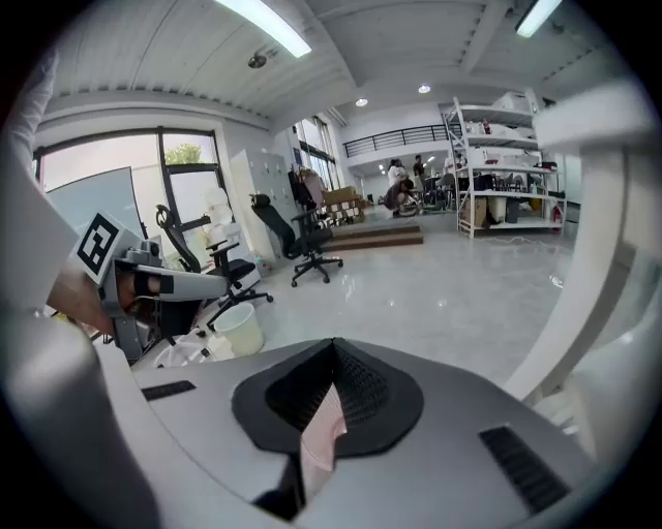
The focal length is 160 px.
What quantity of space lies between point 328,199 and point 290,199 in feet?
3.332

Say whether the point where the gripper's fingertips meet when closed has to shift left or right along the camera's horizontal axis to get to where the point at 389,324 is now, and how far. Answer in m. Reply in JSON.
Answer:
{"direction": "right", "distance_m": 0.352}

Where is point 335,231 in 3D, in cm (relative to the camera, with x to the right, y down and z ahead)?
(2.3, -62.6, 307.6)

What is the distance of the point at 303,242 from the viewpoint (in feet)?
5.111

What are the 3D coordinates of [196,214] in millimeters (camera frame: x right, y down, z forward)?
(-2043, -723, 1810)

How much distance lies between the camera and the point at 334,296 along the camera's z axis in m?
1.385

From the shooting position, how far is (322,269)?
5.603 ft

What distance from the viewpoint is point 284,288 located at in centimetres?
173.2

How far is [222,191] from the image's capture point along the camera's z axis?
5.277 ft

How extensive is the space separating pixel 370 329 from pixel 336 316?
0.929 feet

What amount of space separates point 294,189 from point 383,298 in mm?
2678

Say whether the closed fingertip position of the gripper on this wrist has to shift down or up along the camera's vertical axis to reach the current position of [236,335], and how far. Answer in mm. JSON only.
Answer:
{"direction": "down", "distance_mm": 373}

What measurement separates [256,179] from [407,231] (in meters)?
2.495

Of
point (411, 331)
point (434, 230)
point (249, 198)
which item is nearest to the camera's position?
point (411, 331)

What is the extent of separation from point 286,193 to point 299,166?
5.441 ft

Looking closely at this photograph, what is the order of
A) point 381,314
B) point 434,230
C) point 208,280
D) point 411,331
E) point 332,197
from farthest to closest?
1. point 332,197
2. point 434,230
3. point 381,314
4. point 411,331
5. point 208,280

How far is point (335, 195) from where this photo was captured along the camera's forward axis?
3.346m

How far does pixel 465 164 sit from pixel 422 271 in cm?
207.1

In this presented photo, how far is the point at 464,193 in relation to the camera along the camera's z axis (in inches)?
77.58

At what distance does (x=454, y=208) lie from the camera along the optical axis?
108.64 inches

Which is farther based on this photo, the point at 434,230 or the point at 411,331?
the point at 434,230

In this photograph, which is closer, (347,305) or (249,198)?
(347,305)

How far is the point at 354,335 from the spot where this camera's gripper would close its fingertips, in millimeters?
902

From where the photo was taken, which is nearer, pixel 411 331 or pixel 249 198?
pixel 411 331

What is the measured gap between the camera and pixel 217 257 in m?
1.445

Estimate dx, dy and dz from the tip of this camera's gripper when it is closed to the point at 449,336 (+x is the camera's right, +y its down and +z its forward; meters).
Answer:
(0.640, 0.351, 0.598)

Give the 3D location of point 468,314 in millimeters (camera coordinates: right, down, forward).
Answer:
(841, 324, 784)
